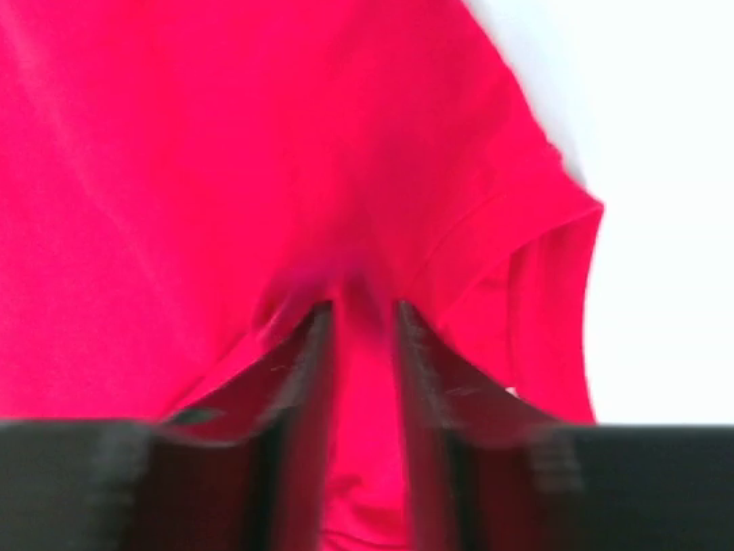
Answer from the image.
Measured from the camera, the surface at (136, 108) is 20 centimetres away.
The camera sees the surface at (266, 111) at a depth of 20 centimetres.
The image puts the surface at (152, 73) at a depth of 19 centimetres.
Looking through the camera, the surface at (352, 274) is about 21 centimetres away.
